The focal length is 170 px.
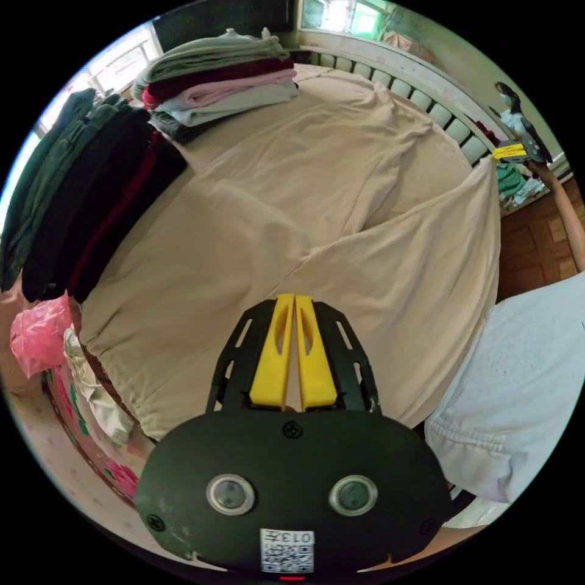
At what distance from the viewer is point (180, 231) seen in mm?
207

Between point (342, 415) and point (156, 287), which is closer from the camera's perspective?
point (342, 415)

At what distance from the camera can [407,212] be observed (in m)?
0.223

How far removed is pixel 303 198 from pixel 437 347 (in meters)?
0.304

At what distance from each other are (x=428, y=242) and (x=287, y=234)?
225 mm

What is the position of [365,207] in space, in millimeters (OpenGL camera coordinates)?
(102, 126, -214)

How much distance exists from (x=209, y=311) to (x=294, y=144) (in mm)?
306

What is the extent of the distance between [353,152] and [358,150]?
0.013m

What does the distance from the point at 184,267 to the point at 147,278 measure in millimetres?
74

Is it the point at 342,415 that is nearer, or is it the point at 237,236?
the point at 342,415

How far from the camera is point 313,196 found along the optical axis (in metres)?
0.220

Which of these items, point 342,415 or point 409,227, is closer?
point 342,415

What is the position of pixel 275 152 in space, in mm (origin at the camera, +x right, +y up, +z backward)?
(-32, 243, -228)

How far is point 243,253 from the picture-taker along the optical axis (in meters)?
0.198

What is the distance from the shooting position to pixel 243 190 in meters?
0.209

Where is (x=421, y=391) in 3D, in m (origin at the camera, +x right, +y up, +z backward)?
(0.202, -0.152, -0.201)

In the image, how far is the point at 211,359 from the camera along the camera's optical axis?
7.34 inches

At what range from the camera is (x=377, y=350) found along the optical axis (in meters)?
0.197

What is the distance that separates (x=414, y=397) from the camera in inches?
7.90

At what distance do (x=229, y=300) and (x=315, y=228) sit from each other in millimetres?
141

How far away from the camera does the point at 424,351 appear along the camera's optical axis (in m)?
0.202
